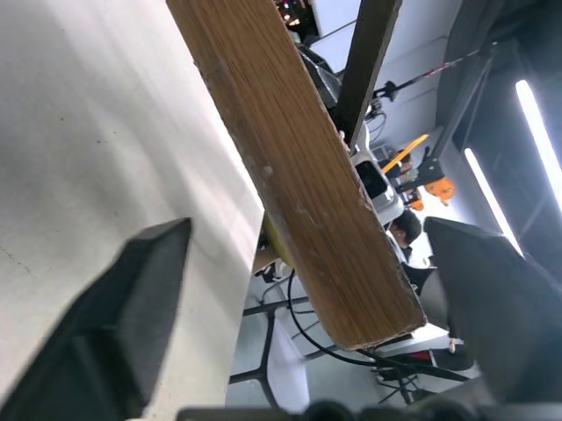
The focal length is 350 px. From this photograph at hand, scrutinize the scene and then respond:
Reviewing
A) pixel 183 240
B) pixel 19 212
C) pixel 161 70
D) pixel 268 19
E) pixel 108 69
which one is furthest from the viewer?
pixel 161 70

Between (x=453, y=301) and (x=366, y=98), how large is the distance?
16.0cm

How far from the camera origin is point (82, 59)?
24.9 cm

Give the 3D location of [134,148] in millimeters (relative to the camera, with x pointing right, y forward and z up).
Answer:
(-113, 268, 49)

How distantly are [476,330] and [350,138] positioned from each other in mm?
178

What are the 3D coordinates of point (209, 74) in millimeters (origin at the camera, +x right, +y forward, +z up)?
(-26, 127, 51)

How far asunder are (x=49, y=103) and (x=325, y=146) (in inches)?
7.08

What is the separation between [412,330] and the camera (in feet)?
0.364

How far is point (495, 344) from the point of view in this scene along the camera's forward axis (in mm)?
69

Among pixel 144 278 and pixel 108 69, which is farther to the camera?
pixel 108 69

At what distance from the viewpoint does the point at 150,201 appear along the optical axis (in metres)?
0.260

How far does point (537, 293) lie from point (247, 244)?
1.166ft

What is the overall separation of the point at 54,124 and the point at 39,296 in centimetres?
10.5

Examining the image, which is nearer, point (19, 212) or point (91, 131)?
point (19, 212)

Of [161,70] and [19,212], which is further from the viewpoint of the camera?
[161,70]

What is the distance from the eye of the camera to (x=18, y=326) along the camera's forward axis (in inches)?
5.57

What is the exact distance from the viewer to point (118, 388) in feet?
0.216

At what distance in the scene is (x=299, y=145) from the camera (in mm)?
120

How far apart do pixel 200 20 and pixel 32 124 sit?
0.413ft

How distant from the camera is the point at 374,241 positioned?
0.114 m

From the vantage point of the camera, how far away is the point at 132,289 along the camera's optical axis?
7.0 centimetres

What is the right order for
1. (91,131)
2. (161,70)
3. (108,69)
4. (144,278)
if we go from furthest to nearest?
(161,70) → (108,69) → (91,131) → (144,278)

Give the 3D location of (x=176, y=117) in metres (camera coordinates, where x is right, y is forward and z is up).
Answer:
(-0.109, 0.362, 0.099)
